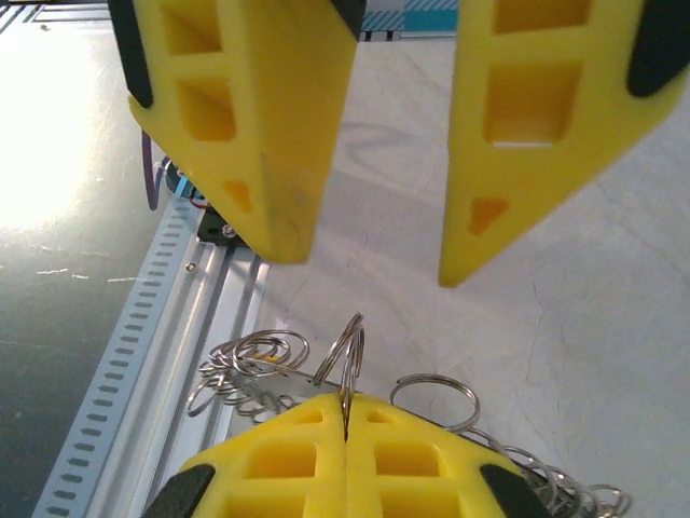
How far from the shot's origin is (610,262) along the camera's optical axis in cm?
35.4

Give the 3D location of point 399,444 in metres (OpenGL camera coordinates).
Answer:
(0.010, -0.031, -0.071)

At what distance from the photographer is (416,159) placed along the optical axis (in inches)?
17.19

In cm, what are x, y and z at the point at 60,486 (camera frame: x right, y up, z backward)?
(-20.8, -16.8, -31.3)

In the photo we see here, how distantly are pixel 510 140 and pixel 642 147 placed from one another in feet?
1.487

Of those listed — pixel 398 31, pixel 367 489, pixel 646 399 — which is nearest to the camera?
pixel 367 489

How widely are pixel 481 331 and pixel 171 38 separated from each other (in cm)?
31.8

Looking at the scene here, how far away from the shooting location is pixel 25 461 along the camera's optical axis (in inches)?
12.80

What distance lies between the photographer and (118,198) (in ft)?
1.497

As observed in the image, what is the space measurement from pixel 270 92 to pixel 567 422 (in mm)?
319

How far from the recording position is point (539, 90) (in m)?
0.053

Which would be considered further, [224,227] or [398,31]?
[398,31]

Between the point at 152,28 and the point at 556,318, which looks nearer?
the point at 152,28

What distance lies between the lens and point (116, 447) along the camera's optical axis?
32.2 cm

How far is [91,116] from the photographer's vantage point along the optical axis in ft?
1.755

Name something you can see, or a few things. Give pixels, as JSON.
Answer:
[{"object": "grey metal keyring", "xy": [345, 342]}]

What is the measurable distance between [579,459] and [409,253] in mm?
198

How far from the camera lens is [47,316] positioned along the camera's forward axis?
1.278 ft
